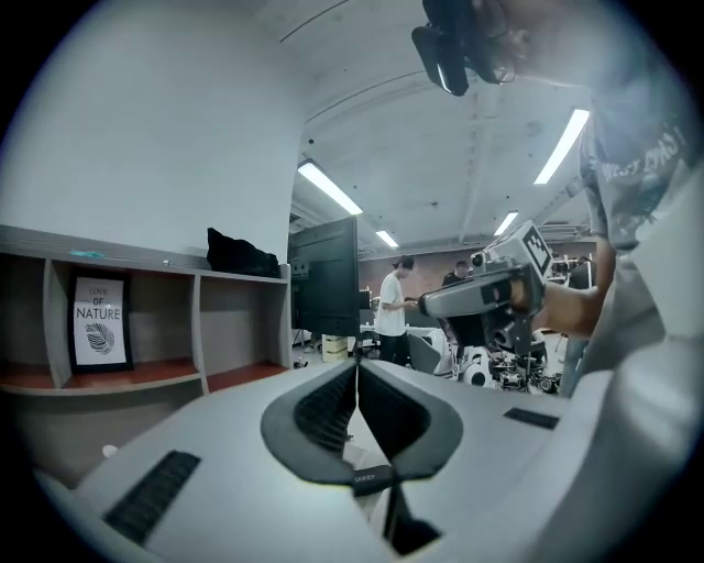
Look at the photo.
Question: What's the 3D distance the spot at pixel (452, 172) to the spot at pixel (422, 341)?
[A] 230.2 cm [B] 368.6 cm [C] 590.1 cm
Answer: [A] 230.2 cm

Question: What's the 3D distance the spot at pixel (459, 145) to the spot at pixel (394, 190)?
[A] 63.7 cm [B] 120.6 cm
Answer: [B] 120.6 cm

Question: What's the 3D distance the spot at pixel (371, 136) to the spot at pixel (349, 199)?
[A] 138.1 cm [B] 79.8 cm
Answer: [B] 79.8 cm

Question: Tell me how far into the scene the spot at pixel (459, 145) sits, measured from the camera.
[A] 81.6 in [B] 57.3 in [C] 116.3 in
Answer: [B] 57.3 in

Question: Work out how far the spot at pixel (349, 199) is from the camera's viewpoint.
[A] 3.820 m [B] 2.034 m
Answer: [B] 2.034 m

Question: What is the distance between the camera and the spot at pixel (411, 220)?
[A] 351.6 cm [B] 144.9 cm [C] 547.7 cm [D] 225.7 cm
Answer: [A] 351.6 cm

